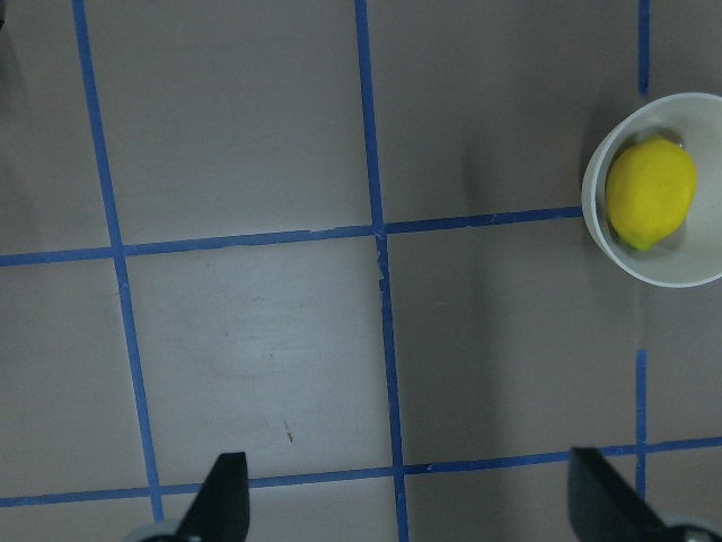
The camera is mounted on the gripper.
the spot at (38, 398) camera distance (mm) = 497
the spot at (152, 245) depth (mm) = 476
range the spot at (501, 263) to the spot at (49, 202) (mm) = 413
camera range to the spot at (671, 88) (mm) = 461
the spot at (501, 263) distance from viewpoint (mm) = 483
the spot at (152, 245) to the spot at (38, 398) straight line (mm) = 187
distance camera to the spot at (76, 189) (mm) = 466
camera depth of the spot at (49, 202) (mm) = 468
